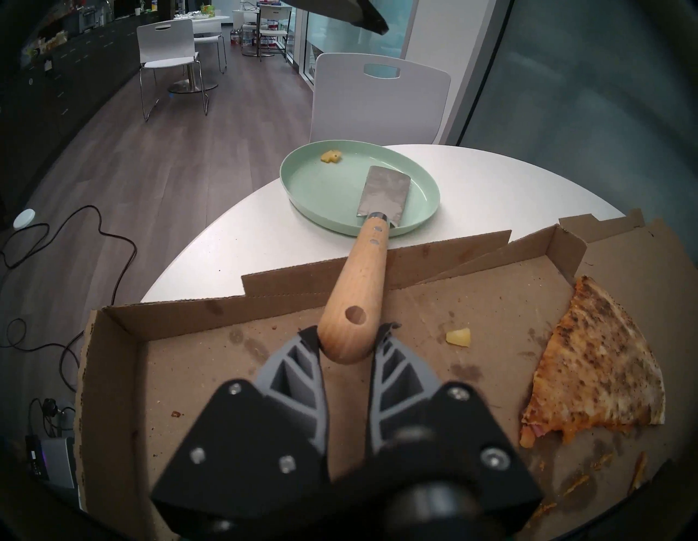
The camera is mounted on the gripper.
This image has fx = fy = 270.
> Less than 37 cm from the camera: is that where the surface at x=311, y=297 is? Yes or no?
Yes
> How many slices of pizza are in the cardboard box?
There is one slice of pizza in the box.
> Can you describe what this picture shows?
A gripper holds a wooden-handled spatula over an open cardboard box with food in it, with the spatula's metal blade over a pale green dish.
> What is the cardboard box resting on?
It is resting on a white table.
> From the camera's viewpoint, is the plate at x=332, y=157 closer in than the surface at x=95, y=214? Yes or no?
Yes
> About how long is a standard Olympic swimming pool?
50 metres
